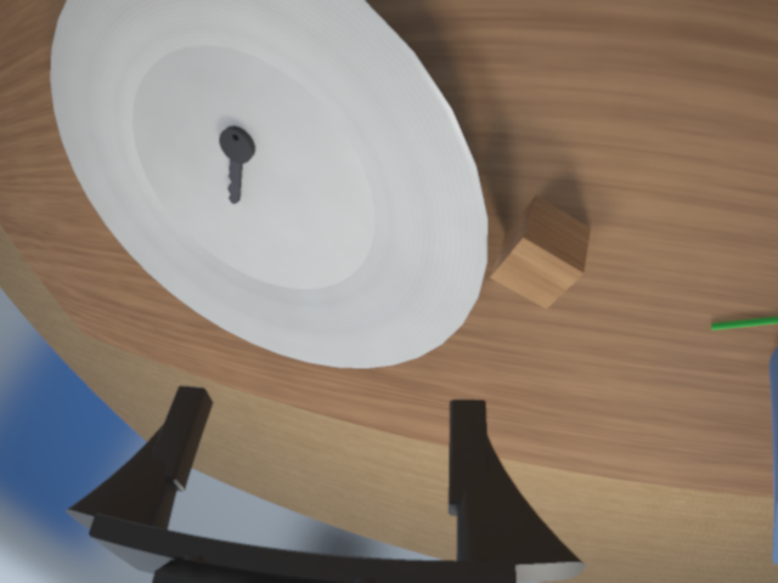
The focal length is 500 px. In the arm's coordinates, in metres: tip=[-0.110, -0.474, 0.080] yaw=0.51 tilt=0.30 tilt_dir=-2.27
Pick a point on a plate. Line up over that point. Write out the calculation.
Plate: at (320, 185)
Spot straight below the gripper: (443, 174)
Offset right in the image ≈ -0.064 m
Offset up in the image ≈ -0.026 m
Image right, in the arm's axes = (cos(yaw), sin(yaw)) = (cos(0.51), sin(0.51)) = (0.873, 0.488)
Image up, in the arm's axes = (-sin(yaw), cos(yaw)) = (-0.488, 0.873)
Move = offset right × image right + offset up × image up = -0.064 × (0.873, 0.488) + (-0.026) × (-0.488, 0.873) = (-0.043, -0.054) m
New position = tip + move = (-0.110, -0.474) + (-0.043, -0.054) = (-0.153, -0.528) m
Length of the move = √((-0.043)² + (-0.054)²) = 0.069 m
Lined up already (within 0.02 m)? 0.069 ≥ 0.02, so no
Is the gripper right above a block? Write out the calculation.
Block: at (542, 253)
Spot straight below the gripper: (443, 174)
Offset right in the image ≈ 0.042 m
Offset up in the image ≈ -0.019 m
Image right, in the arm's axes = (cos(yaw), sin(yaw)) = (cos(0.51), sin(0.51)) = (0.873, 0.488)
Image up, in the arm's axes = (-sin(yaw), cos(yaw)) = (-0.488, 0.873)
Move = offset right × image right + offset up × image up = 0.042 × (0.873, 0.488) + (-0.019) × (-0.488, 0.873) = (0.046, 0.004) m
New position = tip + move = (-0.110, -0.474) + (0.046, 0.004) = (-0.064, -0.470) m
Length of the move = √(0.046² + 0.004²) = 0.046 m
Lined up (within 0.02 m)? 0.046 ≥ 0.02, so no
